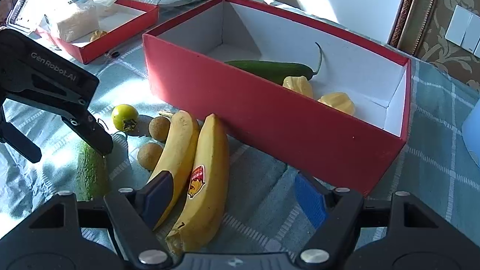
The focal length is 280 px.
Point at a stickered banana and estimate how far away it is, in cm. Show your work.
Position in the image: (207, 185)
Opposite edges: (189, 183), (227, 195)
Span in the image = √((227 − 189)² + (195 − 183)²) = 40 px
Physical span ≈ 3.7 cm
Depth = focal length × physical span ÷ span in the image = 280 × 3.7 ÷ 40 = 25.9 cm
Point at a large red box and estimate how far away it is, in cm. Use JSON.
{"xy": [274, 107], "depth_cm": 26.3}
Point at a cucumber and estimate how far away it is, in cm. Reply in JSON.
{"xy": [91, 172], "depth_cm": 24.3}
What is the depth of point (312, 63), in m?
0.412
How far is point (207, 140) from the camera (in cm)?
27.8
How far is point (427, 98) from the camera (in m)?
0.403
